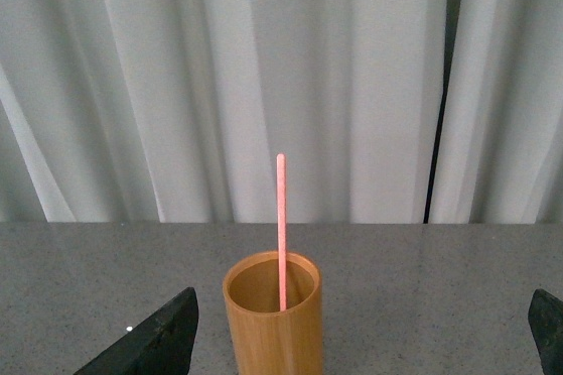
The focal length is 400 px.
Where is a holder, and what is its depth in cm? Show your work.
Location: (274, 350)
Opposite edges: (231, 333), (321, 331)
Span in the image = sqrt((321 - 231)**2 + (333 - 331)**2) = 90 px
Physical span ~ 7.5 cm
Depth = focal length * physical span / span in the image = 400 * 7.5 / 90 = 33.3 cm
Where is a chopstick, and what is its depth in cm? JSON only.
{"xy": [280, 229], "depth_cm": 35.5}
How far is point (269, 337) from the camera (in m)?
0.309
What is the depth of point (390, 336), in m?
0.445
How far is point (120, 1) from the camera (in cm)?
47.7
